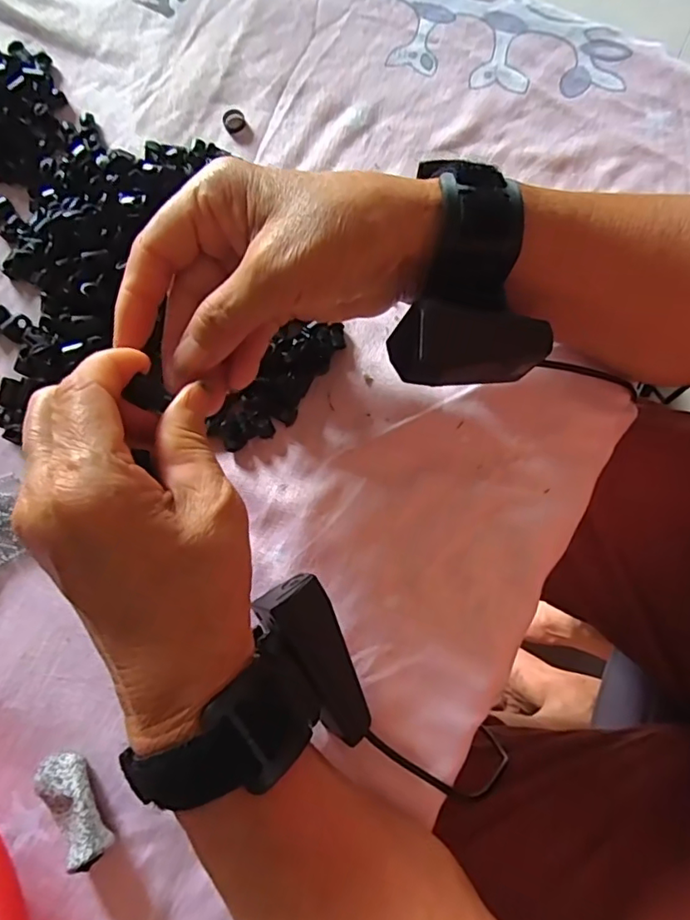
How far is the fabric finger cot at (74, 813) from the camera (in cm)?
24.6
